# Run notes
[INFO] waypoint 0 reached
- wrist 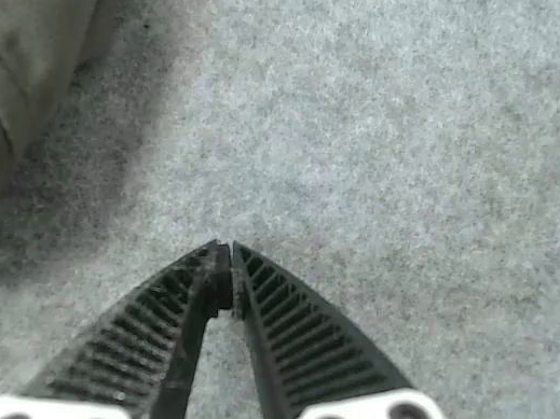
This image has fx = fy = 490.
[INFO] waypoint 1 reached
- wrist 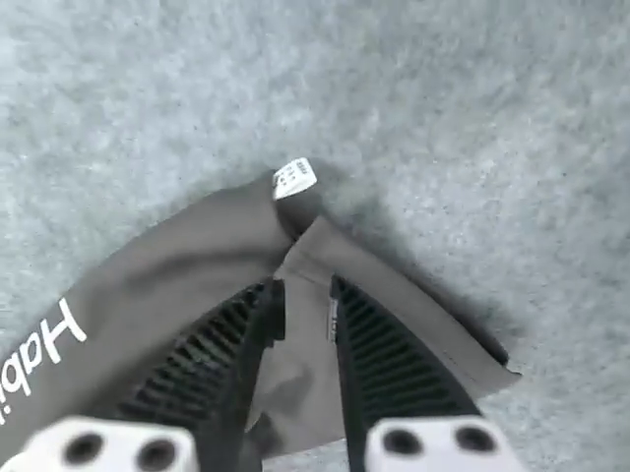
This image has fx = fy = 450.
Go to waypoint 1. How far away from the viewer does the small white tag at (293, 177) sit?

around 0.149 m

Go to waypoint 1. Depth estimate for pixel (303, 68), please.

around 0.137 m

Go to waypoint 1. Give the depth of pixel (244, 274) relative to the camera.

around 0.158 m

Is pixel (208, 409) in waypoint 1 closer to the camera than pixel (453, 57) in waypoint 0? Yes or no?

yes

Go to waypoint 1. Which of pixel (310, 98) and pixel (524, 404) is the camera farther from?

pixel (524, 404)

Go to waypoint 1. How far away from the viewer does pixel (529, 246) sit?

around 0.159 m

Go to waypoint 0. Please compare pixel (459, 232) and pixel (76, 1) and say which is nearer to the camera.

pixel (76, 1)

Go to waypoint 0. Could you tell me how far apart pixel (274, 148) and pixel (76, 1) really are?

around 0.063 m

